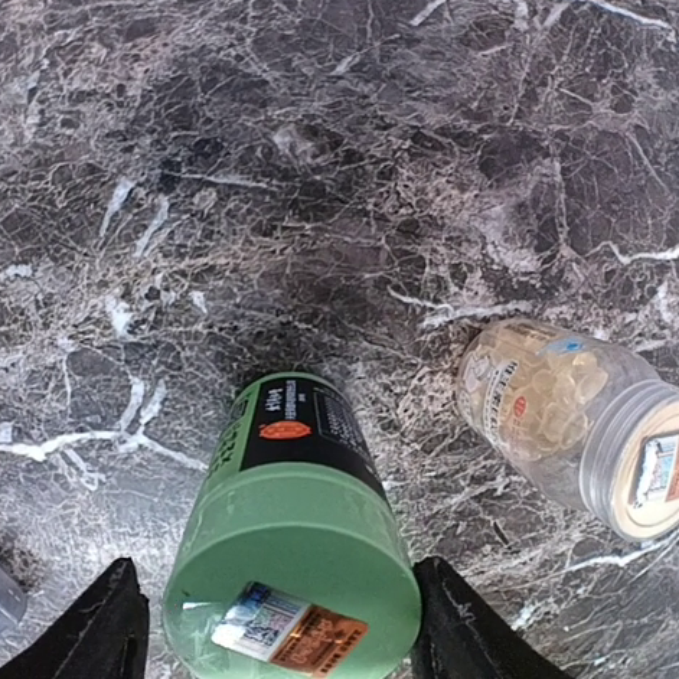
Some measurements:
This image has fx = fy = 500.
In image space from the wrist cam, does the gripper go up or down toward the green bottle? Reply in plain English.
Go up.
